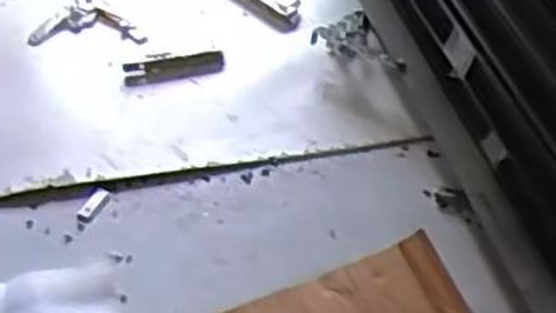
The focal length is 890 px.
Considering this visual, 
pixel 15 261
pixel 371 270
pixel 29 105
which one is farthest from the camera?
pixel 29 105

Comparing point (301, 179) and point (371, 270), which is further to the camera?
point (301, 179)

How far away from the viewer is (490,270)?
3.328 feet

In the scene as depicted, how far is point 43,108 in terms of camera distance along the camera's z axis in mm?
1206

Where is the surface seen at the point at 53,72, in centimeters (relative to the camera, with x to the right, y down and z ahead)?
(-31.5, -11.8, 126.6)

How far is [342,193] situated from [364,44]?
0.248 metres

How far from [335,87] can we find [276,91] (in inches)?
3.24

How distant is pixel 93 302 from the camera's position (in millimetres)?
1004

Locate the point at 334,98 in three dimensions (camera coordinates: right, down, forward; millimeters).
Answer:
(77, -79, 1218)

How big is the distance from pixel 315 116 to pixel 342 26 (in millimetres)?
157

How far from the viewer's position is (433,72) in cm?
114.2

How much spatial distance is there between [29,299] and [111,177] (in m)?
0.201

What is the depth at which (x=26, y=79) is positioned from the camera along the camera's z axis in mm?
1256

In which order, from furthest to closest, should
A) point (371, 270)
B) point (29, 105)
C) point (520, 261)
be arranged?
1. point (29, 105)
2. point (520, 261)
3. point (371, 270)

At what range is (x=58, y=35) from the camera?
1.316m

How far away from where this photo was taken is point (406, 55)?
1170 mm

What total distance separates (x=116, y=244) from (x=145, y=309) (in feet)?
0.325

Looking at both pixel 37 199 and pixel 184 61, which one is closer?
pixel 37 199

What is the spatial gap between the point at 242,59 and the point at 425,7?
29.8 cm

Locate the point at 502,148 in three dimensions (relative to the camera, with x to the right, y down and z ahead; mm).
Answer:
(265, -10, 1043)

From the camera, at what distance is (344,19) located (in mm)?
1300

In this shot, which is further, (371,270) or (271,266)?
(271,266)

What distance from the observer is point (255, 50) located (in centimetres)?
129.4
